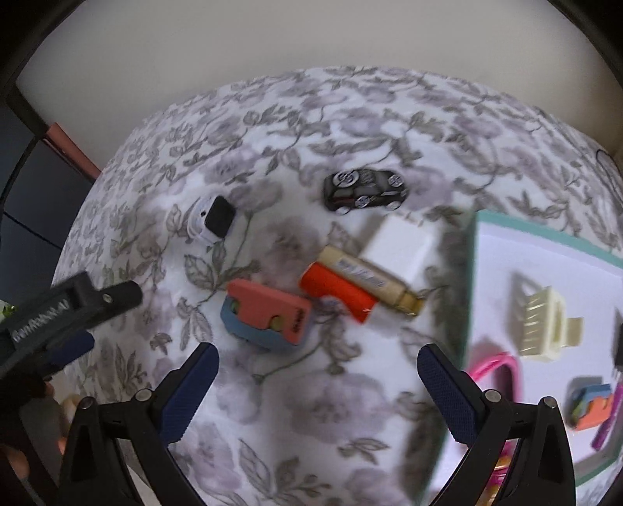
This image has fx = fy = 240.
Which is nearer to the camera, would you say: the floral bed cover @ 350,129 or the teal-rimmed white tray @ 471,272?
teal-rimmed white tray
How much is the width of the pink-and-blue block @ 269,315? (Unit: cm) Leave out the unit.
4
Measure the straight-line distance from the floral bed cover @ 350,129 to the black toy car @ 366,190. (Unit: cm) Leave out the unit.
11
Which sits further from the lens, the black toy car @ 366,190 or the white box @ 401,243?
black toy car
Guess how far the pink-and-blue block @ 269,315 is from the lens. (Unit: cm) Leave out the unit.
16
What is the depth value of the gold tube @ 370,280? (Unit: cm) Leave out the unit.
16
